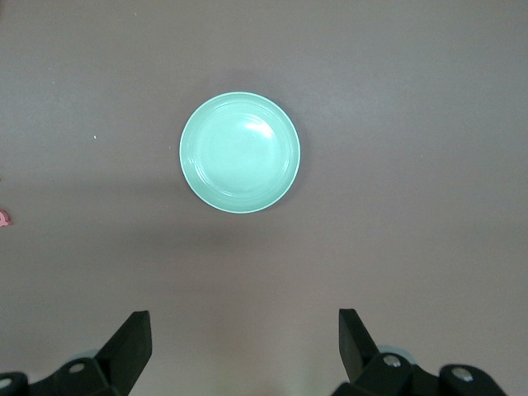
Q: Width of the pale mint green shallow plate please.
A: 199 mm
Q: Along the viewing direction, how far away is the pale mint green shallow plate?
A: 542 mm
